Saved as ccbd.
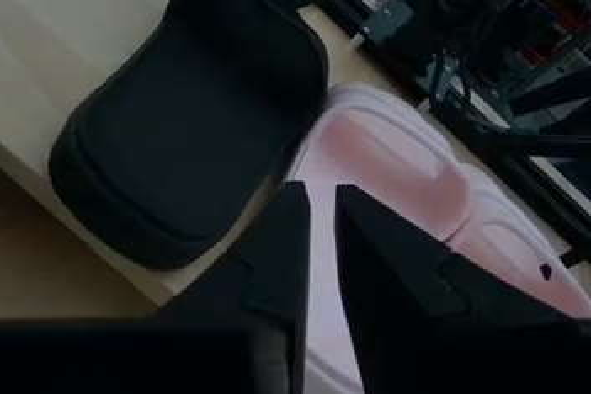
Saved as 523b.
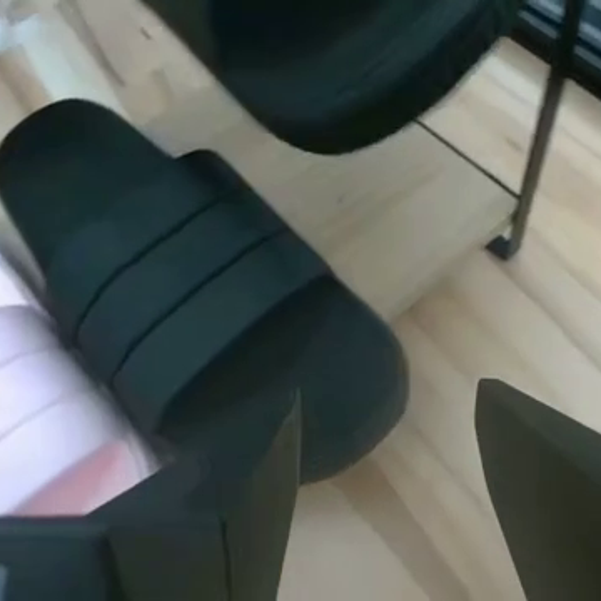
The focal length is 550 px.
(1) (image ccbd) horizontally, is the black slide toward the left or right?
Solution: left
